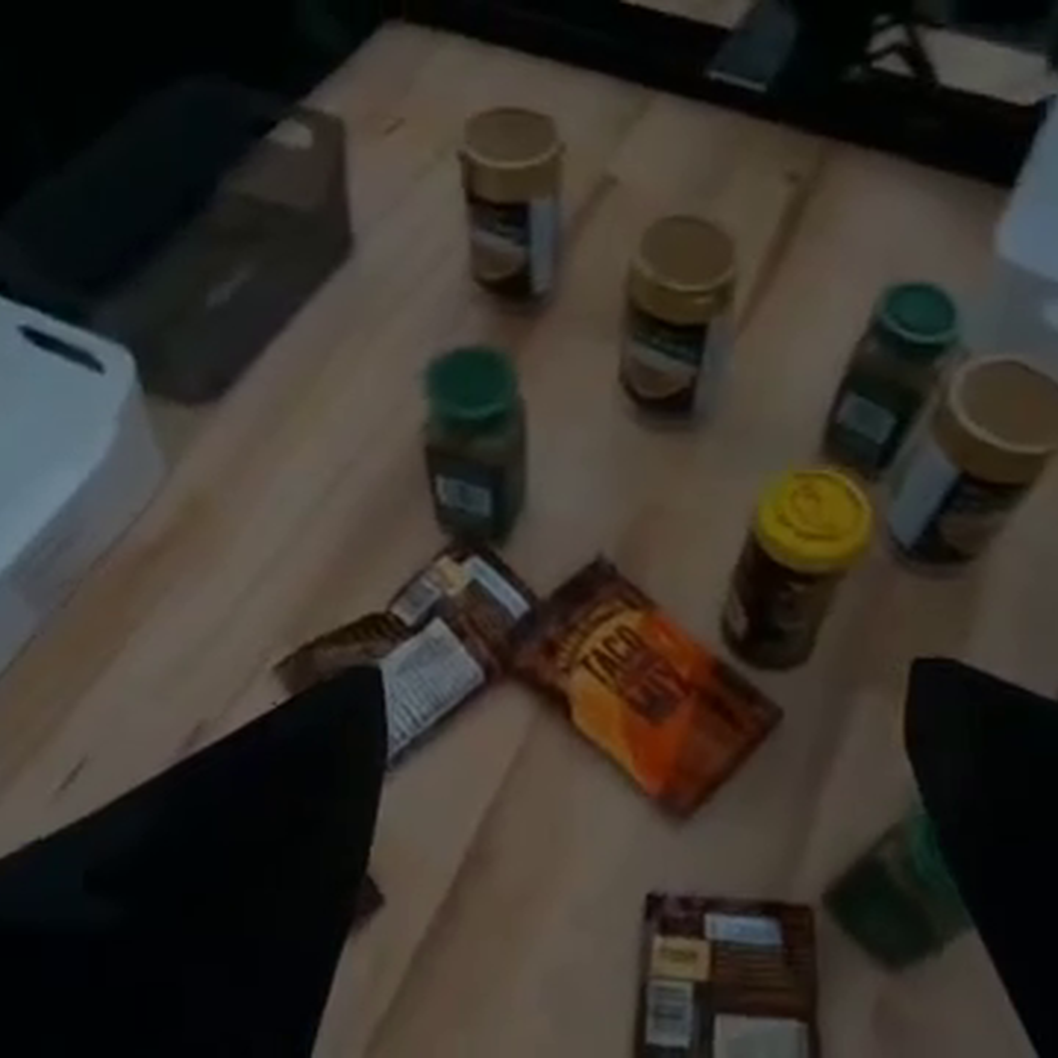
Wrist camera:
In the camera image, the green lid at column 471, row 371 is absent from which side of the yellow lid at column 815, row 504: right or left? right
If the wrist camera were rolled a full turn about its viewing axis before the shot, which side of the brown packet at column 659, row 700 would the green lid at column 471, row 371 appear on, left or right? left
The green lid at column 471, row 371 is bigger than the brown packet at column 659, row 700 in real life: true or false? false
If you wanted to hide one of these under the other, which would go on top, the green lid at column 471, row 371 or the brown packet at column 659, row 700? the brown packet
